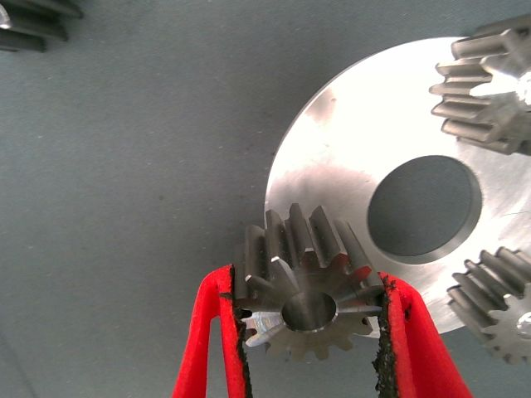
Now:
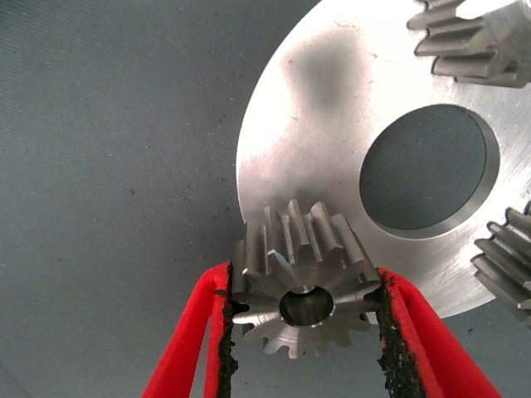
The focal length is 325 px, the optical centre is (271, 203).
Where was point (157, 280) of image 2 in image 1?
[167, 278]
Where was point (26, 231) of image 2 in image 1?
[59, 220]
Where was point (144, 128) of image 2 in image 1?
[182, 145]
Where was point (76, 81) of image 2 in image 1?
[133, 100]
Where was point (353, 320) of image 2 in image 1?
on the gripper
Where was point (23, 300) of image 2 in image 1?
[41, 282]
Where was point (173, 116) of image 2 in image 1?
[209, 139]
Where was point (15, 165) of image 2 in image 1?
[64, 161]
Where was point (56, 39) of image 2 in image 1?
[123, 65]
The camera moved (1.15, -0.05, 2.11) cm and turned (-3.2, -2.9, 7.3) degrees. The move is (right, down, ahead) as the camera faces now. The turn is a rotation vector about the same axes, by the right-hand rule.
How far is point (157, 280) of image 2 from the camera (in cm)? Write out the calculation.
In image 1: (167, 278)
Lens distortion: small
With the camera's turn undone = (167, 278) rotated by (3.2, 2.9, -7.3) degrees = (195, 269)
Parallax in x = 195 - 157 = 38 px
Pixels from centre = 195 - 271 = -76 px
Depth = (focal length × move right - pixels from centre × move ahead) / parallax = (325 × 1.15 - (-76) × 2.11) / 38 = (373.75 - (-160.36)) / 38 = 534.11 / 38 = 14.1 cm
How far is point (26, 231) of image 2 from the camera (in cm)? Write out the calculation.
In image 1: (59, 220)
Lens distortion: small
With the camera's turn undone = (59, 220) rotated by (3.2, 2.9, -7.3) degrees = (85, 226)
Parallax in x = 85 - 26 = 59 px
Pixels from centre = 85 - 271 = -186 px
Depth = (focal length × move right - pixels from centre × move ahead) / parallax = (325 × 1.15 - (-186) × 2.11) / 59 = (373.75 - (-392.46)) / 59 = 766.21 / 59 = 13.0 cm
